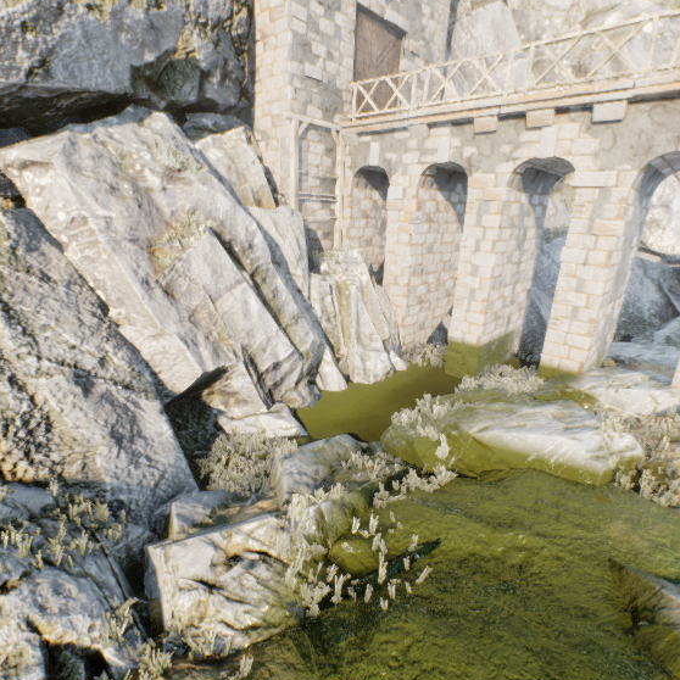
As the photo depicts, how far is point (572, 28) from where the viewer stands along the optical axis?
22941mm

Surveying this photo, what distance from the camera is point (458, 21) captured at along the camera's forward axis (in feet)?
67.7

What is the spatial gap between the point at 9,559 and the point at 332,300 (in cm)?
1042

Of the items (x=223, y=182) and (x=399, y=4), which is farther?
(x=399, y=4)

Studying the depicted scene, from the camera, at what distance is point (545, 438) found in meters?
7.10

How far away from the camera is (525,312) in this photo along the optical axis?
1511 cm

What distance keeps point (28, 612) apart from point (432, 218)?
46.0 ft

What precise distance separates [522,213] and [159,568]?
43.1 feet

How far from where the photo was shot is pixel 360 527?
614 centimetres

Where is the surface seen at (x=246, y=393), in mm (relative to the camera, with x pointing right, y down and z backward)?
(-2385, 1363, -10072)

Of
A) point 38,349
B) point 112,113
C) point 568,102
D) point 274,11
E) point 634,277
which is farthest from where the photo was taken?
point 634,277

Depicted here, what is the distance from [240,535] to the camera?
5850 mm

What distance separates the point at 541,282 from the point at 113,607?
19422mm

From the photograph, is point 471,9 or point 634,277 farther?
point 471,9

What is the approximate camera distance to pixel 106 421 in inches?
296

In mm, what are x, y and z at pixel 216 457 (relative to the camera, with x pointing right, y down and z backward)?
(-2800, 2670, -8910)

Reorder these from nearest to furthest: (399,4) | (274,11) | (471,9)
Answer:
(274,11), (399,4), (471,9)

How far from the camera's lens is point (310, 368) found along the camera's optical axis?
38.6ft

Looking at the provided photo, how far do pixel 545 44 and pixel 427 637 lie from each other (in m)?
12.5

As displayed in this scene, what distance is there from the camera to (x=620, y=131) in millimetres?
8997

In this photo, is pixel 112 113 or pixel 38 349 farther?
pixel 112 113

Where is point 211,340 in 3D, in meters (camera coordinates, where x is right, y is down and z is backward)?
(-3.10, 0.02, -9.52)

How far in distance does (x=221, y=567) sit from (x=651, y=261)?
2413cm
